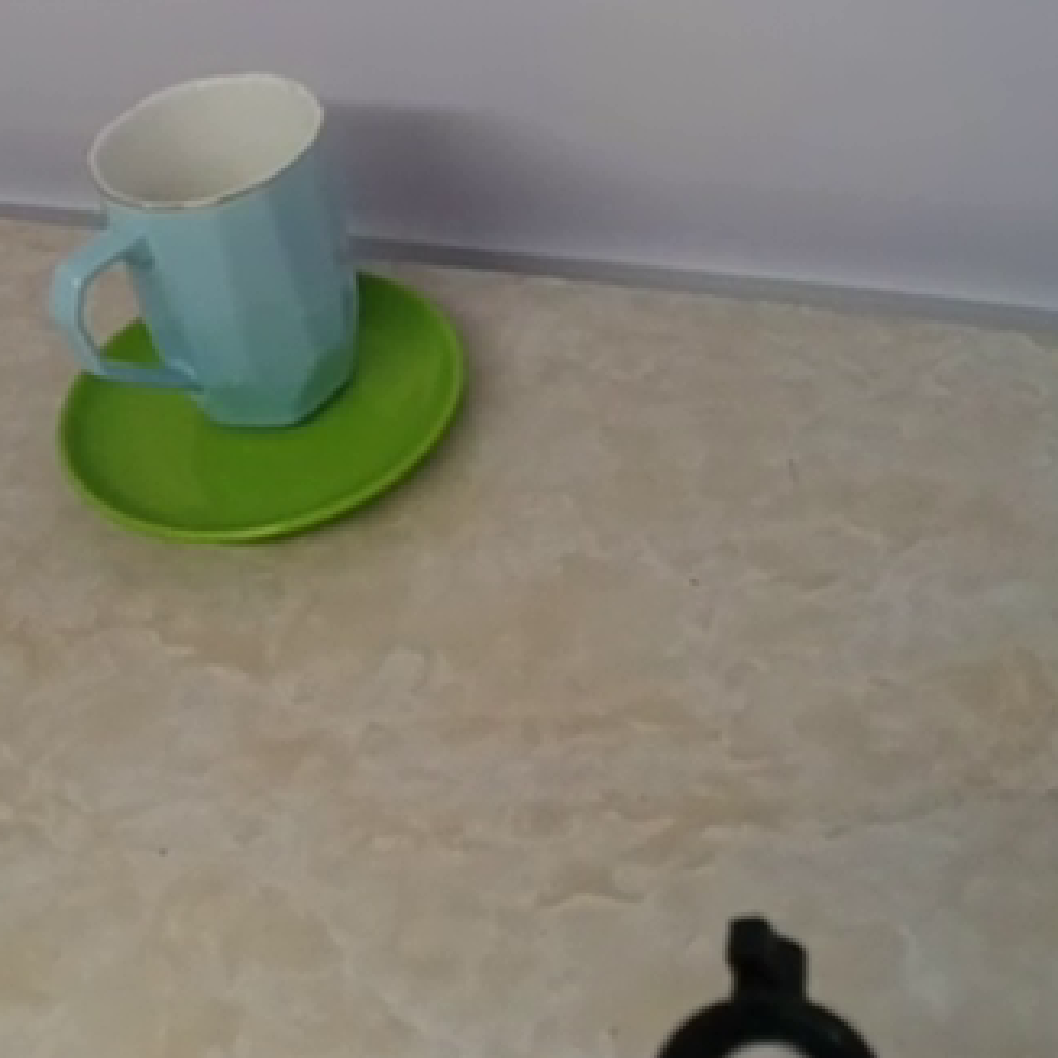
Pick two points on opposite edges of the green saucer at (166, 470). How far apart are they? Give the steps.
Physical span ≈ 14.4 cm
Edge pixels: (87, 490), (465, 357)
Span in the image = sqrt((465 - 87)^2 + (490 - 357)^2) = 401 px
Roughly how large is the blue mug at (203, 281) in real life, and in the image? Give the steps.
Physical span ≈ 12.0 cm
Edge pixels: (203, 79), (203, 412)
Span in the image = 412 - 79 = 333 px
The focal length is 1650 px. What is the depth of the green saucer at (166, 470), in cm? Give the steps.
Distance from the camera = focal length * physical span / span in the image = 1650 * 14.4 / 401 = 59.3 cm
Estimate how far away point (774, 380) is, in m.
0.578
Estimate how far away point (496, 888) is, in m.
0.438
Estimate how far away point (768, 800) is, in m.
0.442
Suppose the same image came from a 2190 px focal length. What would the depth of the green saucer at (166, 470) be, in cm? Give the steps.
Distance from the camera = focal length * physical span / span in the image = 2190 * 14.4 / 401 = 78.6 cm
